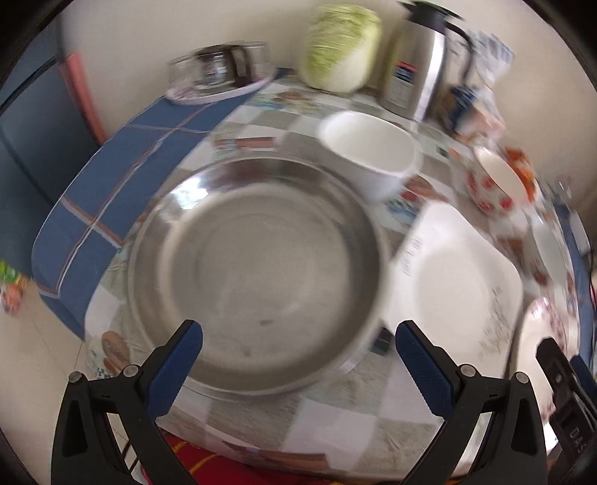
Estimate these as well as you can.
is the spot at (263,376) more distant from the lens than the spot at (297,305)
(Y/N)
N
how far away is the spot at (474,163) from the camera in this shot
roughly 23.6 centimeters
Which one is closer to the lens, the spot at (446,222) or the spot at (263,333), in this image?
the spot at (263,333)
